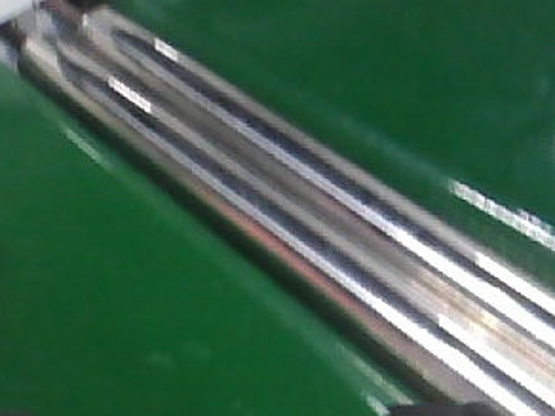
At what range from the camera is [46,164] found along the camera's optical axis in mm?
454

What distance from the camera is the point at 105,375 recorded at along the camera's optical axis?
363mm

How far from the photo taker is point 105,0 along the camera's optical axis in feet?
1.85

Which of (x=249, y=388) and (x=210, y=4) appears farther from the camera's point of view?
(x=210, y=4)

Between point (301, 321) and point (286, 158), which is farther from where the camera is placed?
point (286, 158)

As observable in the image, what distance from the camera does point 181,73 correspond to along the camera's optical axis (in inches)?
20.11

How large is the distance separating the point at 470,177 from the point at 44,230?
0.20m

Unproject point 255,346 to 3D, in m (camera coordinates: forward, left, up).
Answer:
(0.372, 0.009, -0.055)

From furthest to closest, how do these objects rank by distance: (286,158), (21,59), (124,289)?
1. (21,59)
2. (286,158)
3. (124,289)

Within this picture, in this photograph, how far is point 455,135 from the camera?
1.541ft

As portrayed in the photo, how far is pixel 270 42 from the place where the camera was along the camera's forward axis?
0.53m

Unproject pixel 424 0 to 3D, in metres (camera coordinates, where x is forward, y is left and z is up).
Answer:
(0.553, -0.084, 0.119)

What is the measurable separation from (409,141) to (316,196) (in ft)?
0.20

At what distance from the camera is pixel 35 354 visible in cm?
37.1

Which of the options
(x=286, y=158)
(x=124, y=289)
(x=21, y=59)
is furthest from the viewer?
(x=21, y=59)

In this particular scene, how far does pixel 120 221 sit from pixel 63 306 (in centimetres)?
5.4

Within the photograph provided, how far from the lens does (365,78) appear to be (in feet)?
1.65

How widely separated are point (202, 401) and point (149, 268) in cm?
7.4

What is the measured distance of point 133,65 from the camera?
515mm

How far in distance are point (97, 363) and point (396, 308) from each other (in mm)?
125

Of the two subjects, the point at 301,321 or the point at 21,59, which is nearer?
the point at 301,321

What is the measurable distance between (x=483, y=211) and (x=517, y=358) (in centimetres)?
8.0

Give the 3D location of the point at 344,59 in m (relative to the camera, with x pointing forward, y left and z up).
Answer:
(0.516, -0.036, 0.081)
